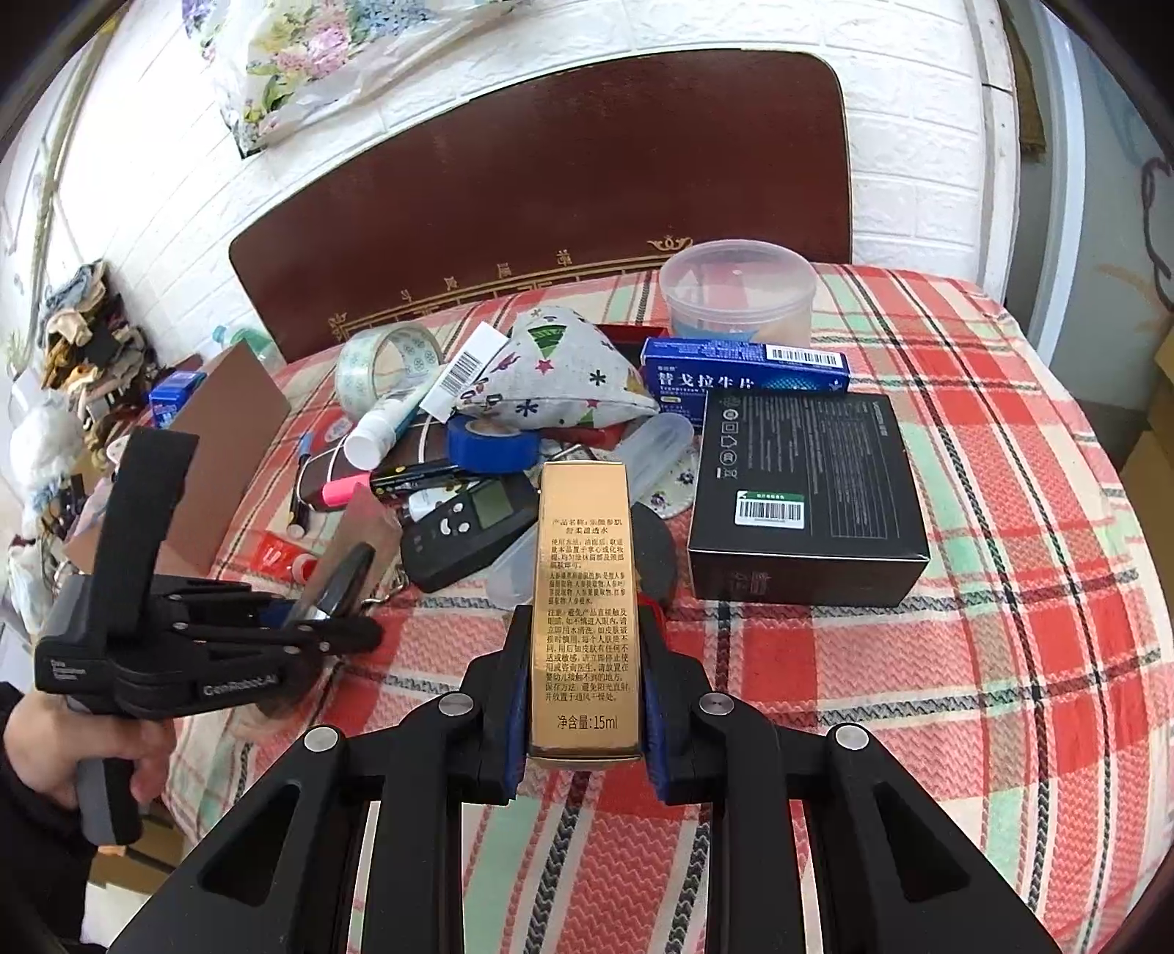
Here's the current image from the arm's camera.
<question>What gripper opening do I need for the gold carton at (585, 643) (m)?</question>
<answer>Around 0.023 m</answer>
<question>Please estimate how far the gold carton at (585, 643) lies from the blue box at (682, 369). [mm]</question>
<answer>Around 167 mm</answer>
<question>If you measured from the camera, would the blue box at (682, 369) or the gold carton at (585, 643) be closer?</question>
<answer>The gold carton</answer>
